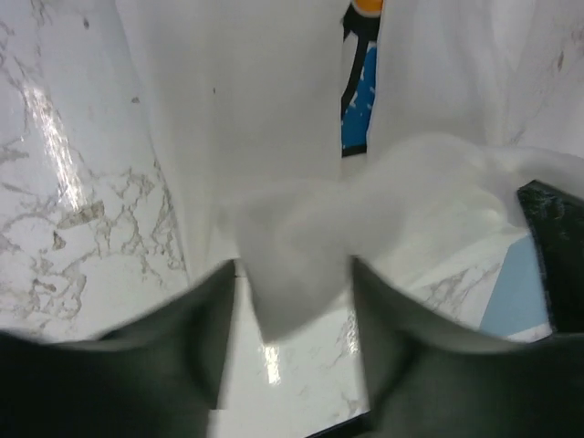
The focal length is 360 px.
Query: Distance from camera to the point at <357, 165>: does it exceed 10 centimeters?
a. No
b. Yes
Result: b
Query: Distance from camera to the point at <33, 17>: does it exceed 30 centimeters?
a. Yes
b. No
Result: b
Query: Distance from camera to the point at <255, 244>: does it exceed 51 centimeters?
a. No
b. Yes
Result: a
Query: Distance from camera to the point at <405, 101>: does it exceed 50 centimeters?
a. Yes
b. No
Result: b
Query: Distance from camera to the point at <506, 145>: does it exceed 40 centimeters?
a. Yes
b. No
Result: b
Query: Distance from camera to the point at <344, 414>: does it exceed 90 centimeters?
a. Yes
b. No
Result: b
